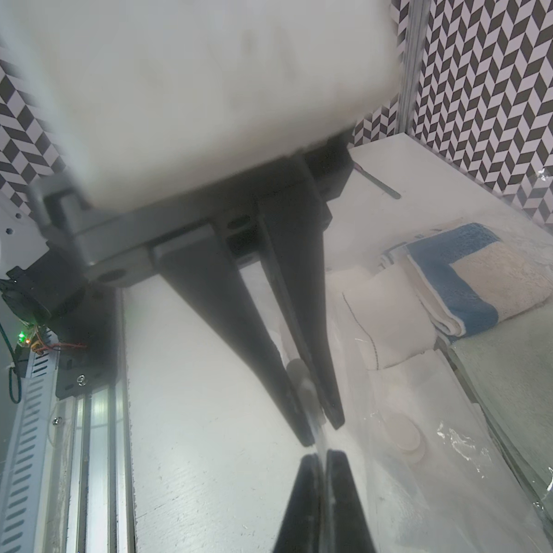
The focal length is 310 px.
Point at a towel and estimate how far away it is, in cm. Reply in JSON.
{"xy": [476, 283], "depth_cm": 46.3}
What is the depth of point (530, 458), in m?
0.313
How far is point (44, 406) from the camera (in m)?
0.379
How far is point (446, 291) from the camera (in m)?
0.450
